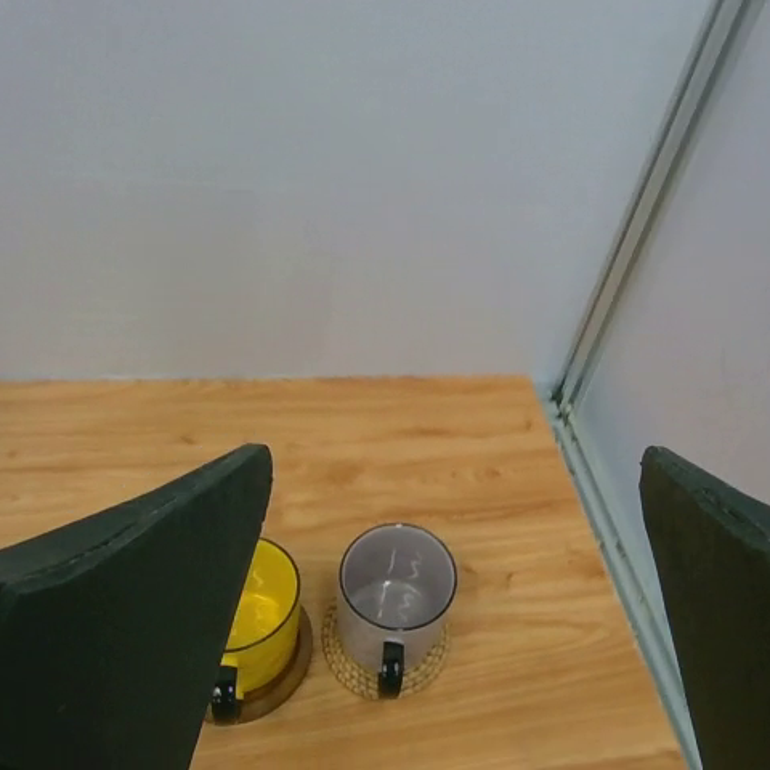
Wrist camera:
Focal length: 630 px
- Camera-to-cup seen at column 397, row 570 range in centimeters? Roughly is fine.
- 51 centimeters
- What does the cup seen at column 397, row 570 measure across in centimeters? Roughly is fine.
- 8 centimeters
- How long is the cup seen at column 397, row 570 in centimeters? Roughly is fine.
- 12 centimeters
